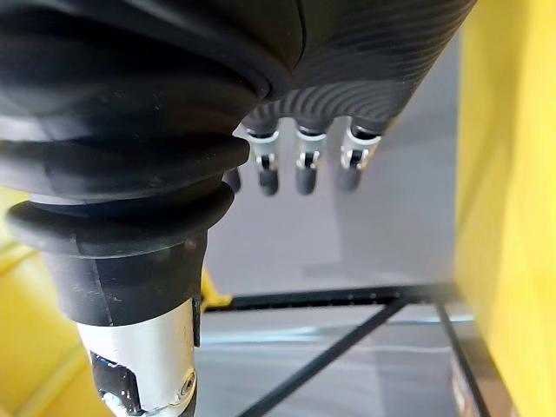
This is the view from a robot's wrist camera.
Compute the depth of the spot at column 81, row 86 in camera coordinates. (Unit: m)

0.041 m

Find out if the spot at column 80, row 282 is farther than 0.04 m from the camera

yes

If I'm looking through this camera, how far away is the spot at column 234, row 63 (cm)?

5.2 cm

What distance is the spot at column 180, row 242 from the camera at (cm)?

6.9 cm

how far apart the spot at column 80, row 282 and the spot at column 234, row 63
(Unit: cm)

6.7 cm

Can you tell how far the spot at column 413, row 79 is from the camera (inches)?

3.2 in

